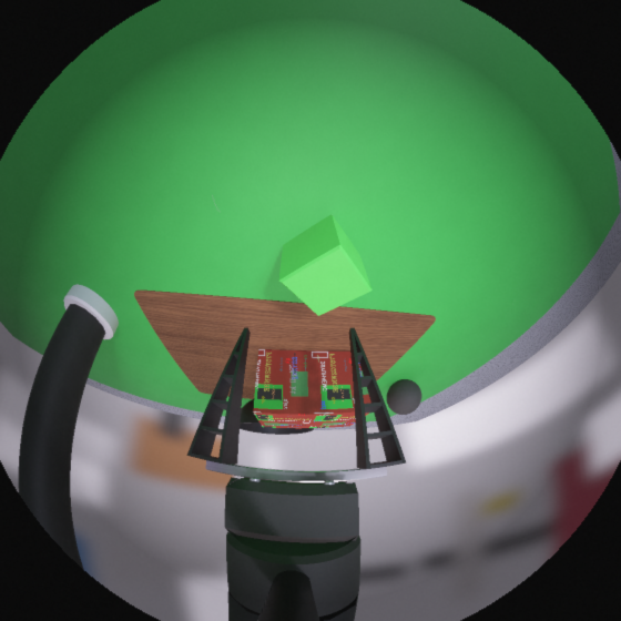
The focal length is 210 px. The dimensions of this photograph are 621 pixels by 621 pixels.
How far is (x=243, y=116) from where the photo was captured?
77mm

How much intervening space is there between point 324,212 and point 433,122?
0.306 ft

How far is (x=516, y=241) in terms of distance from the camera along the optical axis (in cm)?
13.2

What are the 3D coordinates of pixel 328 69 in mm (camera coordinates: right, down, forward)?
(9, -121, 58)

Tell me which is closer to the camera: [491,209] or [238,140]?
[238,140]

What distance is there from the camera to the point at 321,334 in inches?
9.02

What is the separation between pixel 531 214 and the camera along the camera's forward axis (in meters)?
0.11

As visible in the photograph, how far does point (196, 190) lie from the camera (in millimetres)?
107

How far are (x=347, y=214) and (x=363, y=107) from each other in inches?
2.77

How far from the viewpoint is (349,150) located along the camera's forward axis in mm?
95

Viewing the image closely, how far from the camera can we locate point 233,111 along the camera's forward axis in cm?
7.3

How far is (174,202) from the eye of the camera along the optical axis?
0.11 meters

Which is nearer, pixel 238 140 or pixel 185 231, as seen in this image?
pixel 238 140

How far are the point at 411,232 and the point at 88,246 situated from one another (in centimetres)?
28.4

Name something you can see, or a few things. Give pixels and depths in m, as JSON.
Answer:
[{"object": "cube", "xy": [323, 267], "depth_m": 0.112}, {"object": "ball", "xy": [404, 397], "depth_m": 0.315}, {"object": "box", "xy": [305, 389], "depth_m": 0.222}]

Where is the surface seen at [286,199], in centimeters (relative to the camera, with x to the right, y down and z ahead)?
(-1.5, -6.8, 11.9)

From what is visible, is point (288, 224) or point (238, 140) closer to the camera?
point (238, 140)

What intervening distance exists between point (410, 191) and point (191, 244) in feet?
0.52
